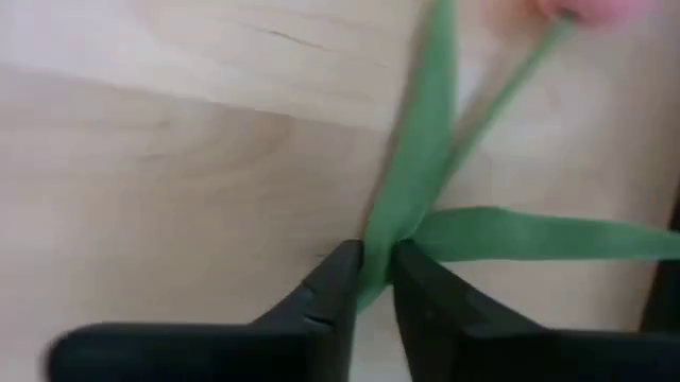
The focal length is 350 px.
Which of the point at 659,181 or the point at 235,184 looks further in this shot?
the point at 659,181

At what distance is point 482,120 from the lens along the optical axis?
9.4cm

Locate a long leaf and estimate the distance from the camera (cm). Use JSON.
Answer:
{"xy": [531, 236], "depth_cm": 10.6}

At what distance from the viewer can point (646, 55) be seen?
0.102 metres

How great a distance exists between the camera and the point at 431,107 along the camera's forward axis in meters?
0.090

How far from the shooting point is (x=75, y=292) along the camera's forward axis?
80 millimetres

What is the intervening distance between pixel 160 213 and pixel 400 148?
0.061 meters

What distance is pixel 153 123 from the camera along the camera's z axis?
7.9 cm

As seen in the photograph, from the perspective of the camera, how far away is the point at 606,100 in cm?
10.1

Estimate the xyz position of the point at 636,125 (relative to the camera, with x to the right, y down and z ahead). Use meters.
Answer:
(0.090, -0.021, 0.104)

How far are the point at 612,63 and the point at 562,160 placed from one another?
3.2 cm

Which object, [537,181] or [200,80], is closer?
[200,80]

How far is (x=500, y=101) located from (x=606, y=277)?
0.077 meters

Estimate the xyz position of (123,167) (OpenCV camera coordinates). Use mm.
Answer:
(-50, -6, 79)

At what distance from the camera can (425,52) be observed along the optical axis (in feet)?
0.286

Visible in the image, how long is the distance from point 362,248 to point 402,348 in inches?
1.34

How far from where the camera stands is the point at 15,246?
0.250ft
